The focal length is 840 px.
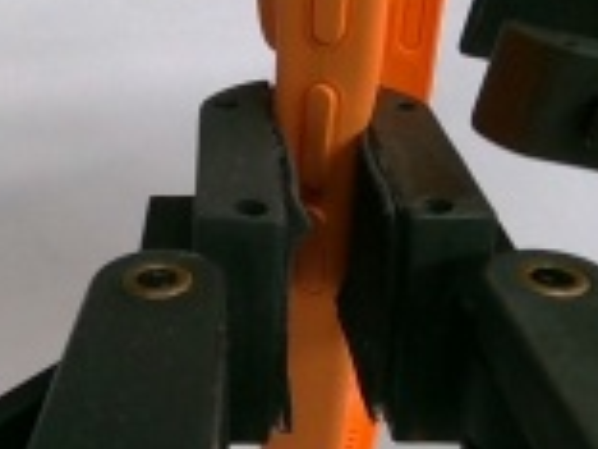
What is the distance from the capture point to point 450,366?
8.6 centimetres

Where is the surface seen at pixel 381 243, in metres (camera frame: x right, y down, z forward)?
(0.009, 0.002, 0.089)

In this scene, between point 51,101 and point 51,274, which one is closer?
point 51,274

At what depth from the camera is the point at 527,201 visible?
431mm

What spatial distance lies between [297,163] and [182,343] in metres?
0.04

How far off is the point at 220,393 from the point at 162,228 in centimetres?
3.5

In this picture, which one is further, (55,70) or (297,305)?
(55,70)

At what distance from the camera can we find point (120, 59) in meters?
0.29

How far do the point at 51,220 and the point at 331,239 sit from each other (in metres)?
0.15

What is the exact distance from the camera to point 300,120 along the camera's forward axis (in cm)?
9.9

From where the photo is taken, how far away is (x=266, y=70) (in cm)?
34.2

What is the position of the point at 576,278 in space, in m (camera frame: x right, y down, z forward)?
(0.025, 0.005, 0.078)

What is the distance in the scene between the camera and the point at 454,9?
488 mm

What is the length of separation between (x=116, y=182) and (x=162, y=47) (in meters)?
0.07

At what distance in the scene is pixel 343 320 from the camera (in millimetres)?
108

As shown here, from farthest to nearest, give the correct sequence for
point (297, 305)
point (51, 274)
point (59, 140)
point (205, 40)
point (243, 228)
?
point (205, 40), point (59, 140), point (51, 274), point (297, 305), point (243, 228)

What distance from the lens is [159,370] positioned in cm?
6.5

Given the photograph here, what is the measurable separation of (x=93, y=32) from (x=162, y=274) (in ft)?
0.76

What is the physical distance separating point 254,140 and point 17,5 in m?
0.21

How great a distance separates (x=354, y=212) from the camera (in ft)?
0.34

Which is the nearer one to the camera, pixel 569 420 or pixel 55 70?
pixel 569 420

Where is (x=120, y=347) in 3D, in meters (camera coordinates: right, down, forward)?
(-0.014, 0.010, 0.067)

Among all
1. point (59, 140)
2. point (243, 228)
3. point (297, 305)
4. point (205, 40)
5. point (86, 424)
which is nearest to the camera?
point (86, 424)
